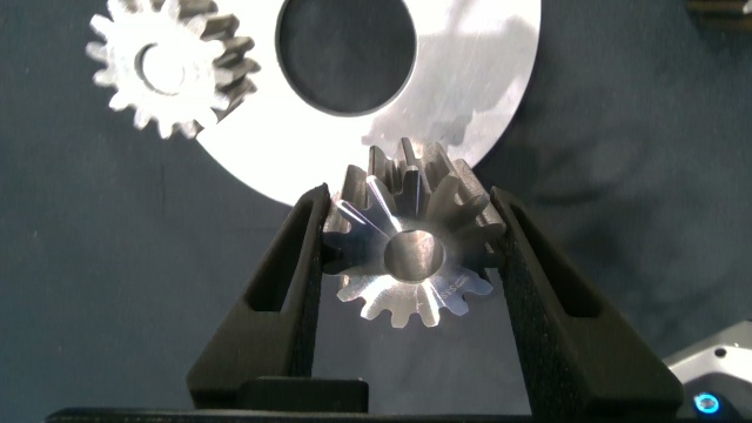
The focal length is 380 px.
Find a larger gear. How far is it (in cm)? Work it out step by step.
Location: (410, 254)
Endpoints: (329, 215), (491, 252)
Apparent size = √((491 − 329)² + (252 − 215)²) = 166 px
Actual size ≈ 4.5 cm
Depth = focal length × actual size / apparent size = 380 × 4.5 / 166 = 10.3 cm
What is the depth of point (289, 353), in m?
0.069
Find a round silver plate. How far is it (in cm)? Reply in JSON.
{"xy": [471, 71], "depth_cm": 14.6}
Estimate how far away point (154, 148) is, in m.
0.164
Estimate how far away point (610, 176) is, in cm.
17.5
